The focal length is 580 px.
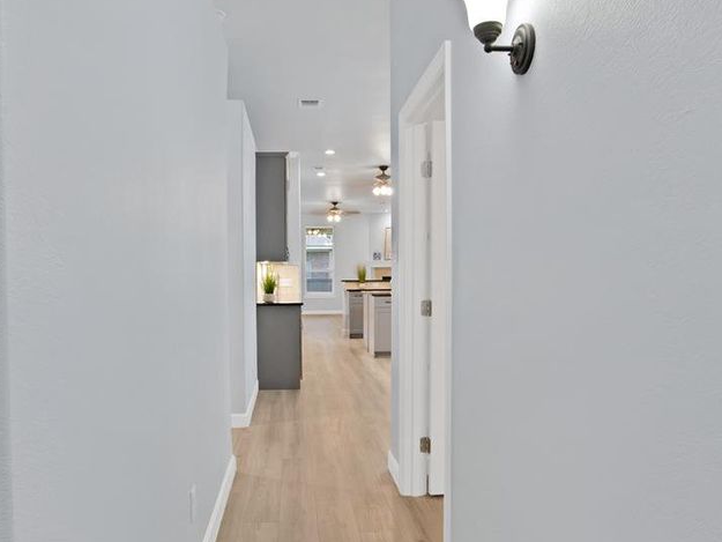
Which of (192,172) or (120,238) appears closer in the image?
(120,238)

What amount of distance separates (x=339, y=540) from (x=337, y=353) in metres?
5.89

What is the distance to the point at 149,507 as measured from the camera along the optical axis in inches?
58.2

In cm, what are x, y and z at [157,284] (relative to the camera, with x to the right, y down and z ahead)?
(-59, 4, 161)

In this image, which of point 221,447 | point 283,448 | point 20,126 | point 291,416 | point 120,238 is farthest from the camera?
point 291,416

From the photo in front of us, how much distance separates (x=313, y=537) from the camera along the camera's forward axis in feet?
8.64

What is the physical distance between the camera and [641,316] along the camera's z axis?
106 cm

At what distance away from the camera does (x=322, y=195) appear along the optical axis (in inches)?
461

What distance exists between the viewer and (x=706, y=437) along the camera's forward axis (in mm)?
904

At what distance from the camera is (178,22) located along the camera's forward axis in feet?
6.29

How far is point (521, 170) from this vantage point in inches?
62.0

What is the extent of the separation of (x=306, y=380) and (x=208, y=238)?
4071mm

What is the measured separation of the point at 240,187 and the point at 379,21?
1.54 m

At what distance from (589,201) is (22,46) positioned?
3.49 feet

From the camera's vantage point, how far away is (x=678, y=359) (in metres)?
0.96

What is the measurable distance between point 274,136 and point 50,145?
588 centimetres

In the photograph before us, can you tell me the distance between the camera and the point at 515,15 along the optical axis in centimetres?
162

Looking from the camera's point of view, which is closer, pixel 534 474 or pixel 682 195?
pixel 682 195

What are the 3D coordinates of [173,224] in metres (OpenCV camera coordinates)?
(-0.61, -0.15, 1.83)

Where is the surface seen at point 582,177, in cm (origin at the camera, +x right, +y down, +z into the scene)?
(46, -19, 126)

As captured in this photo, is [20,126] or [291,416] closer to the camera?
[20,126]

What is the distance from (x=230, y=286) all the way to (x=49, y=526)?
3.46 metres

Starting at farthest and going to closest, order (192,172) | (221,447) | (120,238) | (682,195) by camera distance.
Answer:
(221,447) → (192,172) → (120,238) → (682,195)
